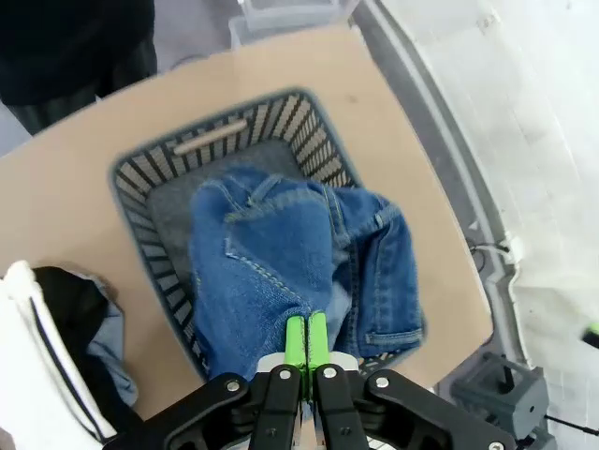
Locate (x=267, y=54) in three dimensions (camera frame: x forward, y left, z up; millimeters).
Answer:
(455, 45, 253)

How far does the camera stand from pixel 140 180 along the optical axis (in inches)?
13.52

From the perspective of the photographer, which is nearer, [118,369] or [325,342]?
[325,342]

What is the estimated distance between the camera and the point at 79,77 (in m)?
0.449

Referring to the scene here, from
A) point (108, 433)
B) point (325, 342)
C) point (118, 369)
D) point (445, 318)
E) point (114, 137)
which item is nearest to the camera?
point (325, 342)

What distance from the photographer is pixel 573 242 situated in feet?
3.723

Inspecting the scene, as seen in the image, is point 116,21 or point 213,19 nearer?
point 116,21

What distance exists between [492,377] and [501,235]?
74.4 centimetres

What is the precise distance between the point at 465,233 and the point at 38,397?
172.0 centimetres

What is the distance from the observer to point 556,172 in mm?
1114

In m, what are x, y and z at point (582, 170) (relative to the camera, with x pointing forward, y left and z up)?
(0.985, -1.134, 0.223)

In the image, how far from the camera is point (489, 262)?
157.1 cm

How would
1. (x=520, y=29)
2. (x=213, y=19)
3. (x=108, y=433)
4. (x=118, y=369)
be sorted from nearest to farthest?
1. (x=108, y=433)
2. (x=118, y=369)
3. (x=520, y=29)
4. (x=213, y=19)

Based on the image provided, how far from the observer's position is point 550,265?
1296mm

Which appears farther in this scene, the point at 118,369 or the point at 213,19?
the point at 213,19

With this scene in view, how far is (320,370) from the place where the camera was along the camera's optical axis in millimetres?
104

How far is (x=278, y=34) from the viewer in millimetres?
1381

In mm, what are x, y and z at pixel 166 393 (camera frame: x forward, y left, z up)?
(373, 167, -212)

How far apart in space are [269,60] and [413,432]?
48.7 centimetres

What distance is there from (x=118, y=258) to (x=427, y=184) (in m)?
0.451

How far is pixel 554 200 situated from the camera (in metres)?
1.170

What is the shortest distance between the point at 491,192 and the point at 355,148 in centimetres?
138.6

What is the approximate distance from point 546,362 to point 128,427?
1.936 m
